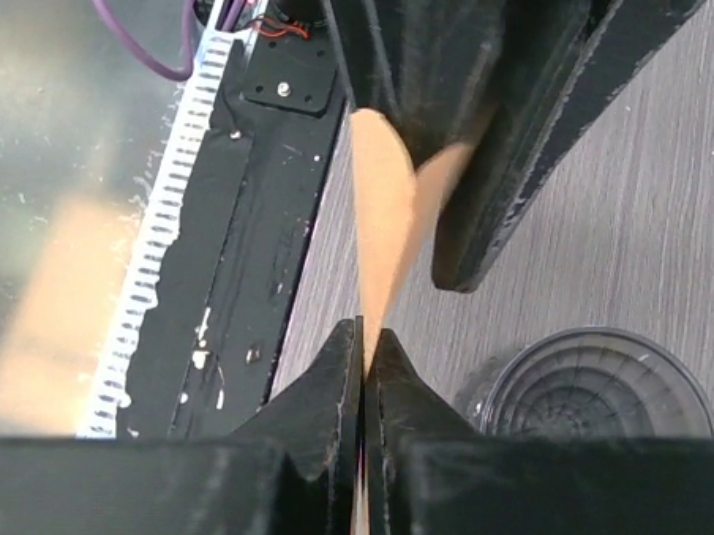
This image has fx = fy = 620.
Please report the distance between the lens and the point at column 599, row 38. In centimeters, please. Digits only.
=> 10.0
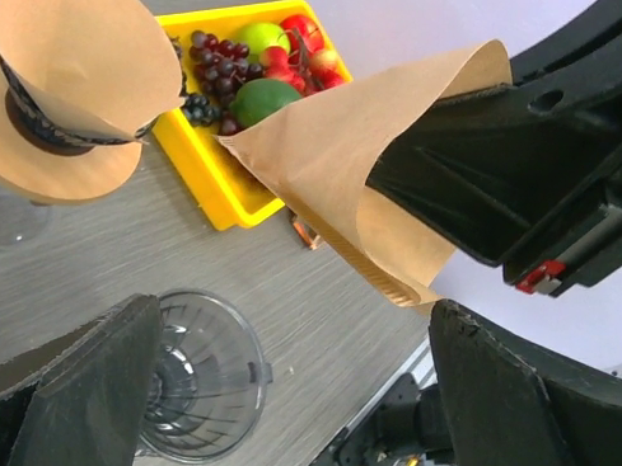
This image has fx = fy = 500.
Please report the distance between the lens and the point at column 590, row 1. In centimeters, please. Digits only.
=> 65.2
